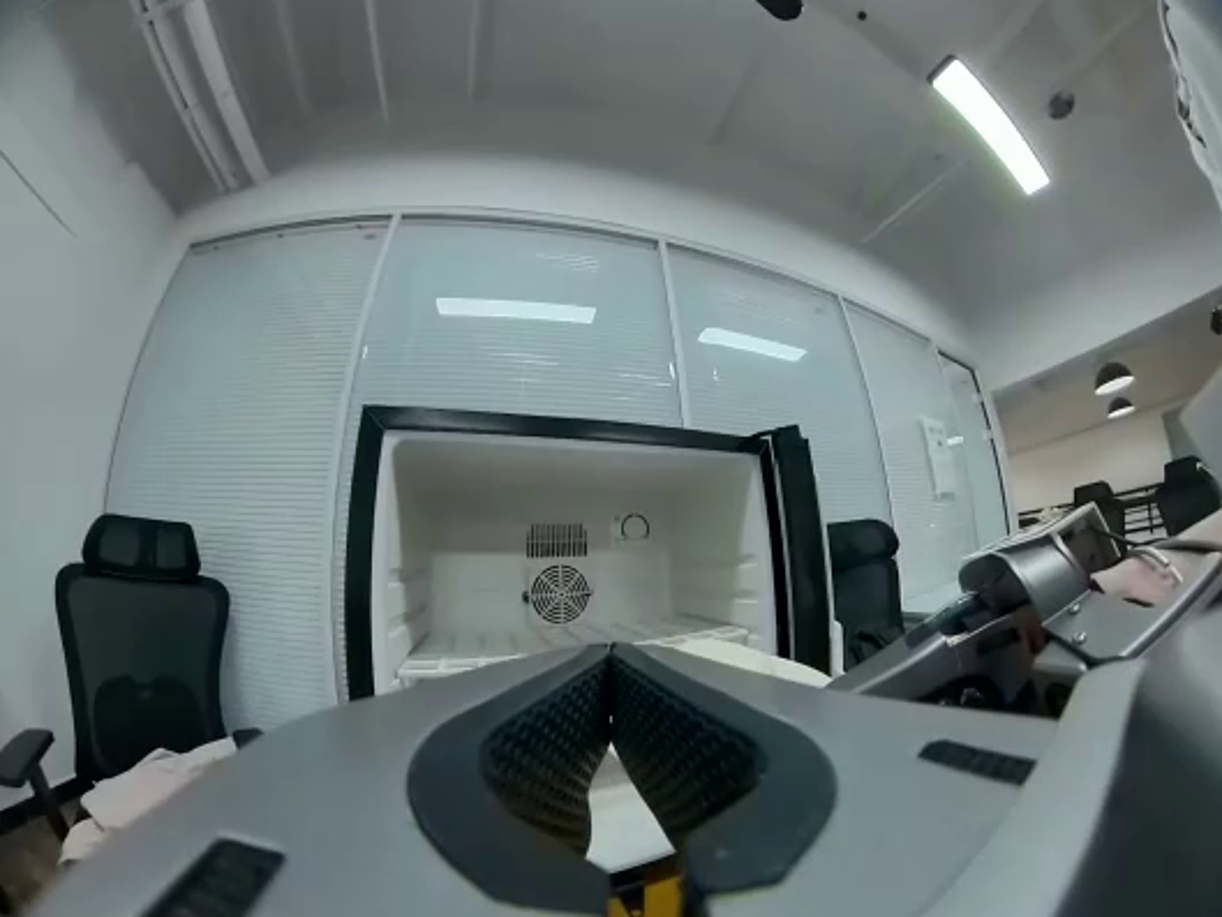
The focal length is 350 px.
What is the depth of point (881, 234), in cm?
191.9
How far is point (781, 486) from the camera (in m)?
0.337
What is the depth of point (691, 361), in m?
1.178
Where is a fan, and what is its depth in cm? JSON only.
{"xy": [555, 590], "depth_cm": 44.1}
